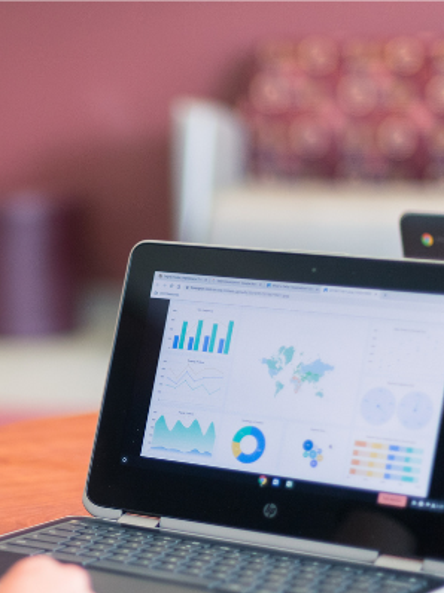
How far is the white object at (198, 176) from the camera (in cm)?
543.2
